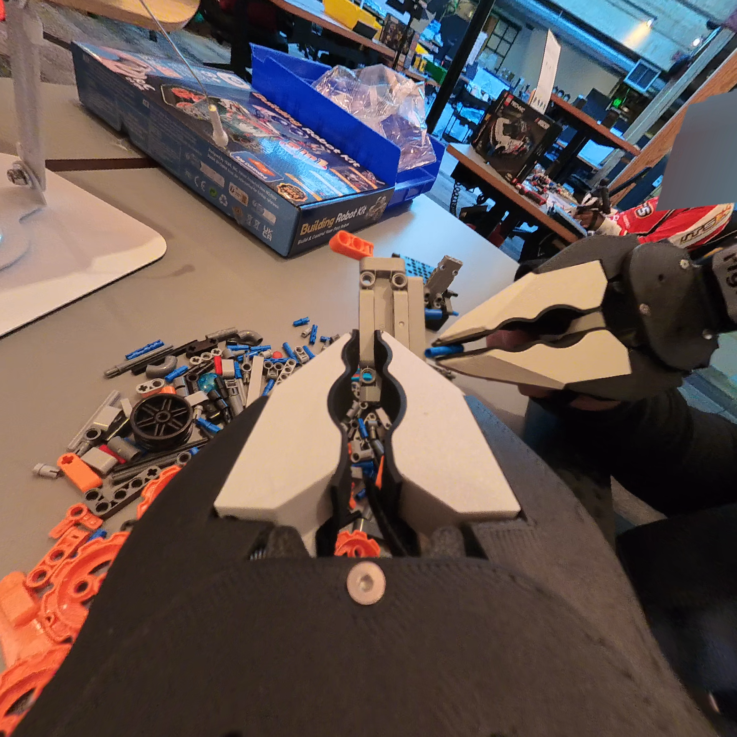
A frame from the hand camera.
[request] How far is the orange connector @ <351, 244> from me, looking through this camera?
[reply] 15 cm from the camera.
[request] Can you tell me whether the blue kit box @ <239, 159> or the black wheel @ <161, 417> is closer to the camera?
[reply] The black wheel is nearer the lens.
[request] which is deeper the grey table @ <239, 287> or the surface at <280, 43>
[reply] The surface at <280, 43> is deeper.
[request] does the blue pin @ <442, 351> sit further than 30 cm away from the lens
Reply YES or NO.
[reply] NO
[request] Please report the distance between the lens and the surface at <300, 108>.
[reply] 47 cm.
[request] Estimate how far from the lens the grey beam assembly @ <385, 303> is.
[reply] Approximately 15 cm.
